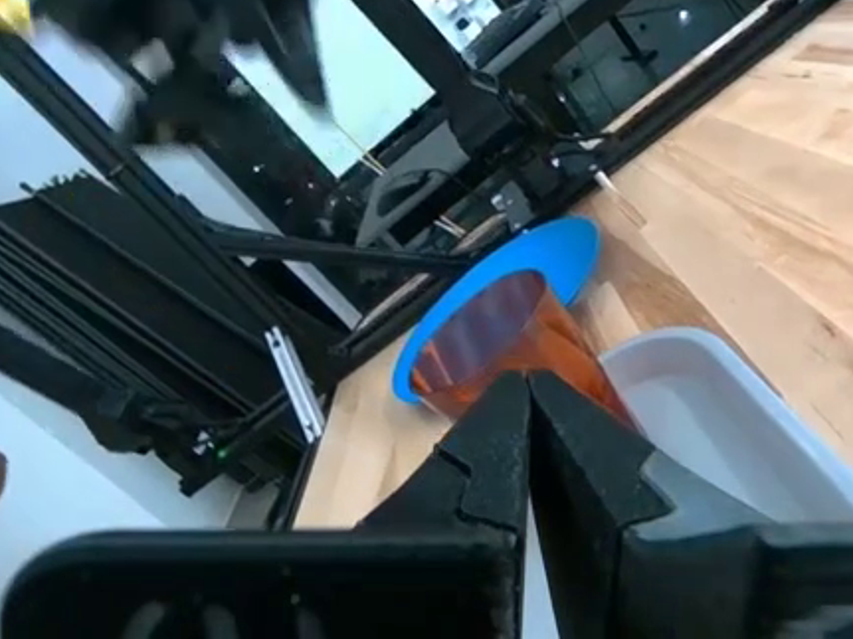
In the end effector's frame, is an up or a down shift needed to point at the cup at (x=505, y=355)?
Down
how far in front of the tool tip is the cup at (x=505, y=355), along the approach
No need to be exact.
Approximately 17 cm
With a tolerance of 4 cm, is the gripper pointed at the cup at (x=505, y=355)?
No
